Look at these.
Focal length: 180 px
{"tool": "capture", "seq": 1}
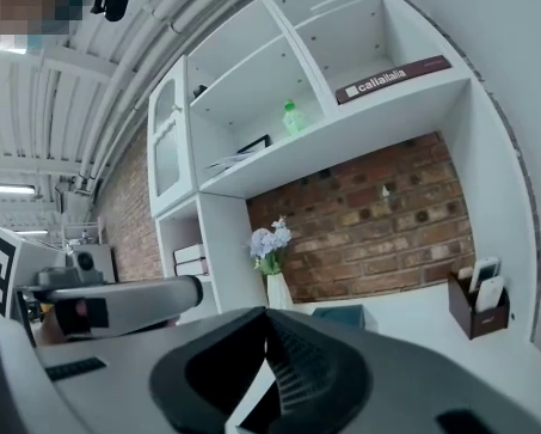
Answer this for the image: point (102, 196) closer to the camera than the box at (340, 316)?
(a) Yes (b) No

b

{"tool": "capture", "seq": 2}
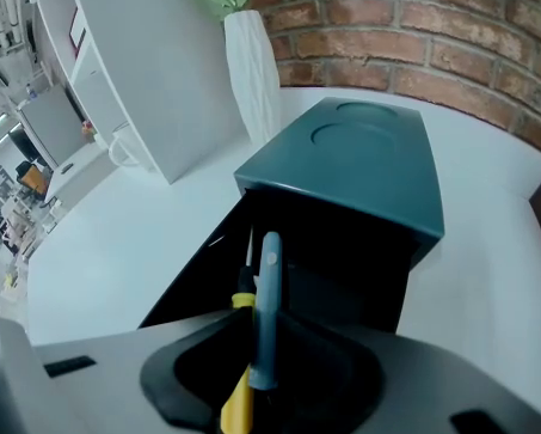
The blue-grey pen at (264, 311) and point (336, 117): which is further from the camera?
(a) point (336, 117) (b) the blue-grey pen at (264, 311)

a

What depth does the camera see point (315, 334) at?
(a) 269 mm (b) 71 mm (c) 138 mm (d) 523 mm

b

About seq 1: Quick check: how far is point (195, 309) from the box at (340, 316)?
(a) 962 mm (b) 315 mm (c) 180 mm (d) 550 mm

d

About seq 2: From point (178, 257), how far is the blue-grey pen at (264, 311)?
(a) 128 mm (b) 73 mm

a

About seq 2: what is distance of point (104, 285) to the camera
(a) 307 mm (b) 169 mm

b

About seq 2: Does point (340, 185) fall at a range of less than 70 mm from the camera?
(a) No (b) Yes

a

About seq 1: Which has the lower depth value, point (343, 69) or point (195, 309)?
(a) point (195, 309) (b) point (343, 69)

b

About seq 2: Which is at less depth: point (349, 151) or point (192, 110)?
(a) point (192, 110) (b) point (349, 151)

b

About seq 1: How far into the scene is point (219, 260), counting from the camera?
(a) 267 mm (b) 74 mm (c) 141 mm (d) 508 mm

d

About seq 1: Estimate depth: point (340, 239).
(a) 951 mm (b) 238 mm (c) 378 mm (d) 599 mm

d

